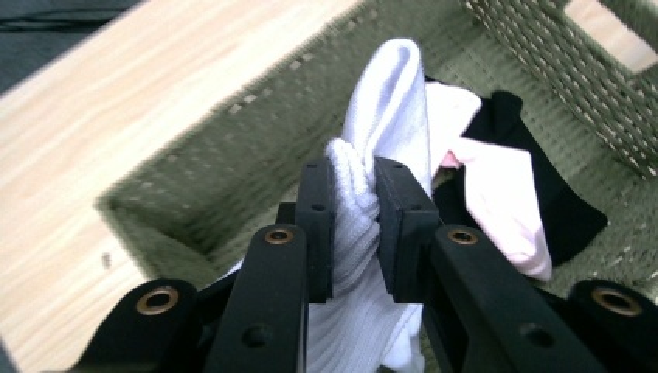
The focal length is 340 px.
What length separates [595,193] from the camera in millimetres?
322

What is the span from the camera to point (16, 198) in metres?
0.340

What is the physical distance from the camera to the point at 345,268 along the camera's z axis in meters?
0.099

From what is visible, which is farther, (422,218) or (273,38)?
(273,38)

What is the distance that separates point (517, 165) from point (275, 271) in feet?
1.033

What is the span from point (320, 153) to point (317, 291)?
255 millimetres

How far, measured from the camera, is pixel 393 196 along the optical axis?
87 millimetres

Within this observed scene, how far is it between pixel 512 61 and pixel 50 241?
0.509 metres

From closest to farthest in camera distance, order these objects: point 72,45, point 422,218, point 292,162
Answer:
point 422,218 → point 292,162 → point 72,45

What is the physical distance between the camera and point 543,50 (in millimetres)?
325

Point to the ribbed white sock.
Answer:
[388,109]

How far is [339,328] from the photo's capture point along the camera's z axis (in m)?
0.106

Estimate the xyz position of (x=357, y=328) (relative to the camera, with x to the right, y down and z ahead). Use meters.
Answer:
(0.010, 0.046, 0.107)

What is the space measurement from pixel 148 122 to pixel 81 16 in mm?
1148

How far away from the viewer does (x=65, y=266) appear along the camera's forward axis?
1.060 feet

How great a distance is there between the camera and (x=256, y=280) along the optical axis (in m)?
0.061

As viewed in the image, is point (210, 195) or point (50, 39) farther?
point (50, 39)

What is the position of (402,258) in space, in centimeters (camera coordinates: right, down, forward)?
(1.9, 1.8, 8.3)
